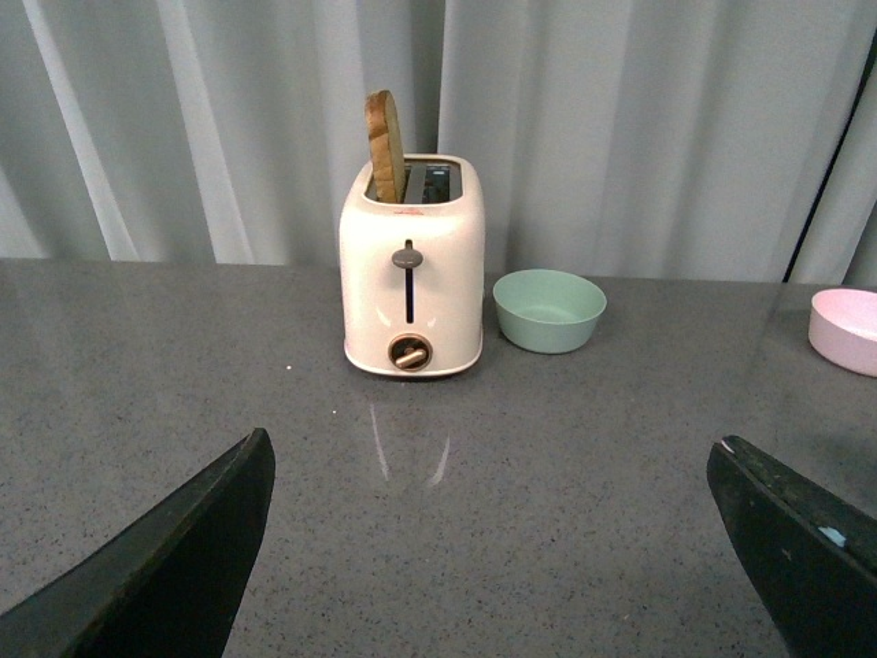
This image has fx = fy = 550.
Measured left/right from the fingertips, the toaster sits 3 cm to the left.
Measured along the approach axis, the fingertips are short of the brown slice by 42 cm.
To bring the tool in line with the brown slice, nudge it left.
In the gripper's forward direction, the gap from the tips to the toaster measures 33 cm.
